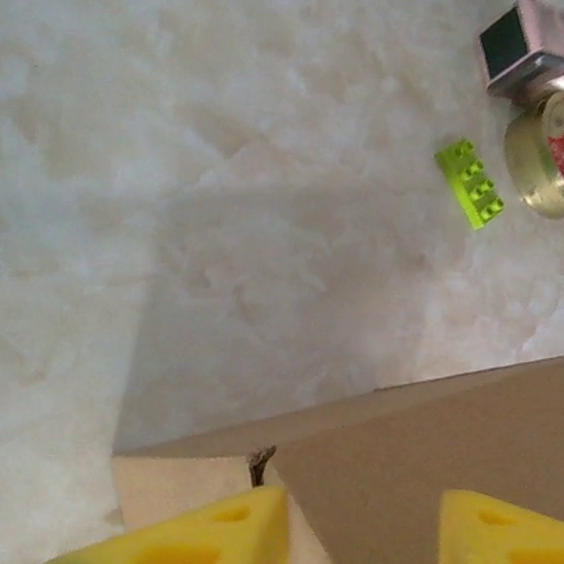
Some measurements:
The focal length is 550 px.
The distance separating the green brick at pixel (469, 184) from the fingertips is 13.6 inches.
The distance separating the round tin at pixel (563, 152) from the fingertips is 16.0 inches.
